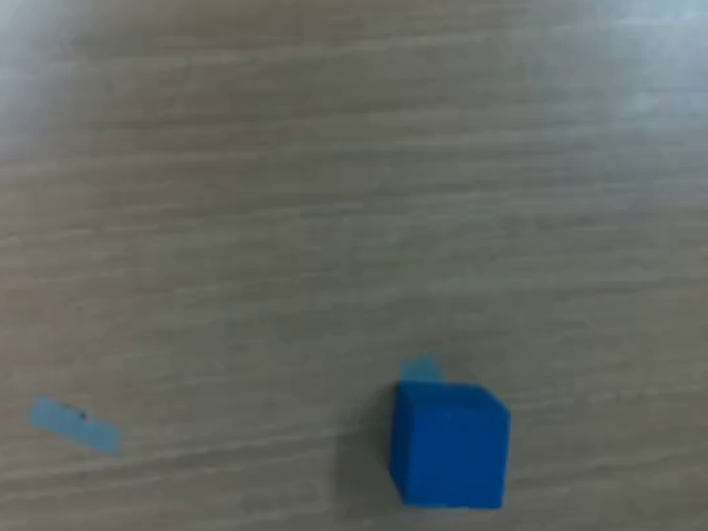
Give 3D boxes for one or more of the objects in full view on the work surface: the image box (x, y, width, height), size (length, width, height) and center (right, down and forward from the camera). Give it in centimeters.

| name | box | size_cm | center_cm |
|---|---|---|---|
| blue cube | [391, 381, 120, 128] | [2.7, 2.6, 2.8] | [2.3, 4.5, 21.0] |

